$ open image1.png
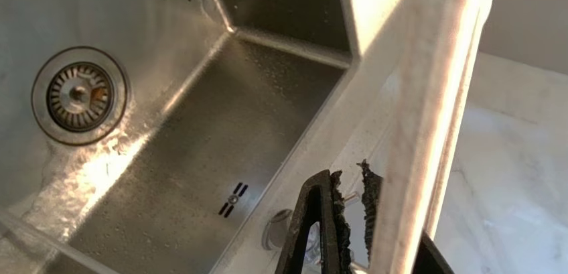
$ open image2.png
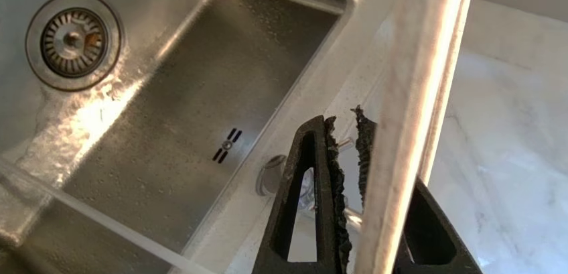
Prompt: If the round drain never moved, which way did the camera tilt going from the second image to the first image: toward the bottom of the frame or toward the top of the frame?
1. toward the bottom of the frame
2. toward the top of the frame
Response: 2

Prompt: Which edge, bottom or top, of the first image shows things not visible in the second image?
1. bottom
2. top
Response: 2

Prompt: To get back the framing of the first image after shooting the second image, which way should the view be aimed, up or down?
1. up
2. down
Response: 1

